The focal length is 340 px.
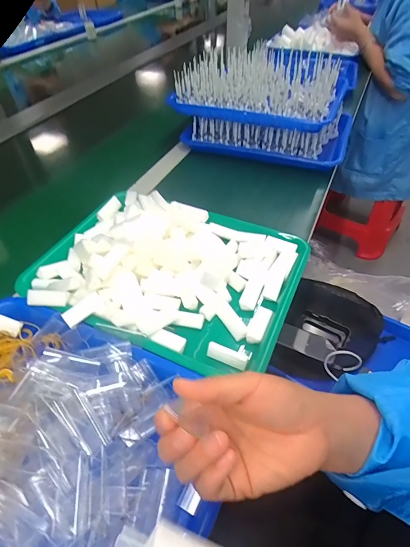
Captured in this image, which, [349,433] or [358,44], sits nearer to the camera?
[349,433]

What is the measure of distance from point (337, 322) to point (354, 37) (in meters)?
1.040

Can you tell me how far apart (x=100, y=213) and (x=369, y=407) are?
438 millimetres

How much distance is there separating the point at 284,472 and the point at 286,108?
610mm

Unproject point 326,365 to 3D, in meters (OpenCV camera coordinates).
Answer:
(0.226, 0.170, 0.622)

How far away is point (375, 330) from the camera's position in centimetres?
67.6

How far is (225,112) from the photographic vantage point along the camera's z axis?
25.82 inches

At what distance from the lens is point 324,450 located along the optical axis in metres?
0.228

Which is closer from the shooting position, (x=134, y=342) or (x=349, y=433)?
(x=349, y=433)

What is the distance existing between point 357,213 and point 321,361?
52.50 inches

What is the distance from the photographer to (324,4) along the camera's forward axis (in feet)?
5.311

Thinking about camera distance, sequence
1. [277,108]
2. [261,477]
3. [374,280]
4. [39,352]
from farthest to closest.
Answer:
[374,280] > [277,108] > [39,352] > [261,477]

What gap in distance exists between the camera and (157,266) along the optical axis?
42.8cm

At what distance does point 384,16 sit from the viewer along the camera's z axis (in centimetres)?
114.0

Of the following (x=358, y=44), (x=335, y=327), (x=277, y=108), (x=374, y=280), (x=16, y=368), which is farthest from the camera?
(x=358, y=44)

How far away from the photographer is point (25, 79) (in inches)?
75.29

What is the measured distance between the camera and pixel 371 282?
930 millimetres

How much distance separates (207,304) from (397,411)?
22.4cm

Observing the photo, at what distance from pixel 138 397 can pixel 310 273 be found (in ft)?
3.120

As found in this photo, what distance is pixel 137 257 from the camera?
16.44 inches

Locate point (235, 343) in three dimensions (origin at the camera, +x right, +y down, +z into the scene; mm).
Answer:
(36, 82, 396)

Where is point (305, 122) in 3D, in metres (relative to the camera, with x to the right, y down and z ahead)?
(0.181, -0.271, 0.604)
